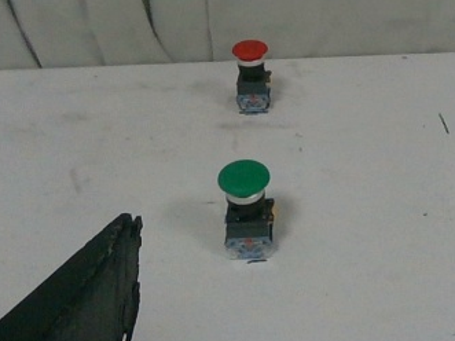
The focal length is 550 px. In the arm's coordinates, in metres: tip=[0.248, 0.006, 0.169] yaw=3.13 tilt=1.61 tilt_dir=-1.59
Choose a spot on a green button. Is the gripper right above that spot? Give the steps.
Green button: pixel (246, 204)
Spot straight below the gripper: below the image
Error right in the image ~ -0.050 m
Error up in the image ~ 0.239 m
Image right, in the arm's axes = (cos(yaw), sin(yaw)) = (cos(3.13), sin(3.13)) = (-1.000, 0.012)
Image up, in the arm's axes = (-sin(yaw), cos(yaw)) = (-0.012, -1.000)
Move = error right * image right + error up * image up = -0.050 * (-1.000, 0.012) + 0.239 * (-0.012, -1.000) = (0.047, -0.240) m
New position = tip + move = (0.248, 0.006) + (0.047, -0.240) = (0.295, -0.234) m
Distance to move = sqrt(0.047**2 + (-0.240)**2) = 0.245 m
Lined up (within 0.02 m)? 0.245 >= 0.02, so no
